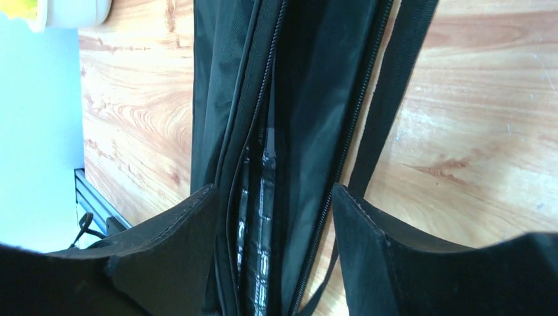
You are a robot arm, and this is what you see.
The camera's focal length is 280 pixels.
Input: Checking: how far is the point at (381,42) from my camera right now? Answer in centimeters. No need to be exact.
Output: 15cm
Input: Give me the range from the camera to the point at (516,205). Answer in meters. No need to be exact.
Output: 0.12m
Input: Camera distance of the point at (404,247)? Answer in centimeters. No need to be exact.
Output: 7cm
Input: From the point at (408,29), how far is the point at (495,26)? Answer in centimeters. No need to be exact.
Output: 4cm
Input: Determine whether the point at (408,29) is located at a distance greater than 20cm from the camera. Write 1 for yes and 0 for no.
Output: 0
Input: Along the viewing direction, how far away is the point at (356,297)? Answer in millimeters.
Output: 102mm
